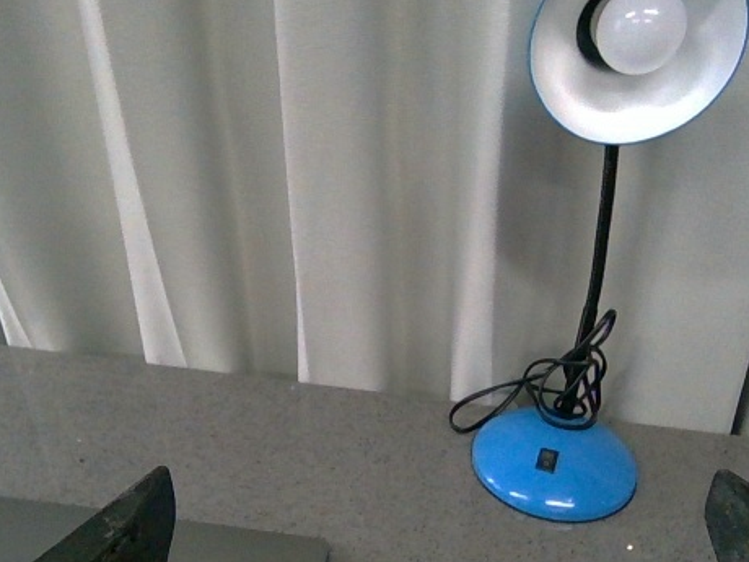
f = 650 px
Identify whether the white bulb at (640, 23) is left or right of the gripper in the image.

right

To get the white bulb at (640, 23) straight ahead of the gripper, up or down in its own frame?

up

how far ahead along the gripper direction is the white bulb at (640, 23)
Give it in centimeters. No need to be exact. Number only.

32

